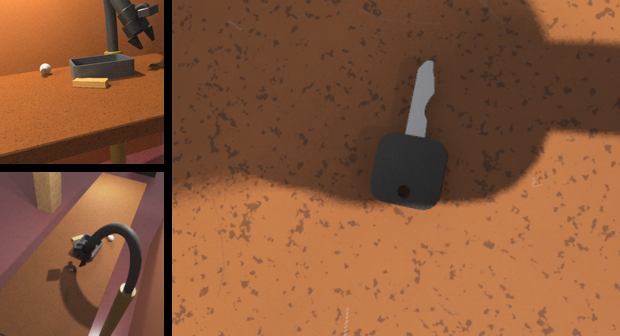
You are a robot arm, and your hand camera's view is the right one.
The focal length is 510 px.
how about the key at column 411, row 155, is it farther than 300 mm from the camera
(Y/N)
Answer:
N
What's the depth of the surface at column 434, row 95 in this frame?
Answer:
158 mm
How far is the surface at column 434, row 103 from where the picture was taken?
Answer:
158 mm
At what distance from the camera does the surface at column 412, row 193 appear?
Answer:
155 mm
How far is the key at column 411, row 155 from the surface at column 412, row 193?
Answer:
12 mm
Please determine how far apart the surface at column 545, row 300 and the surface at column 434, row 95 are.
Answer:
70 mm
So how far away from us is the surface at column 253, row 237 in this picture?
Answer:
167 mm
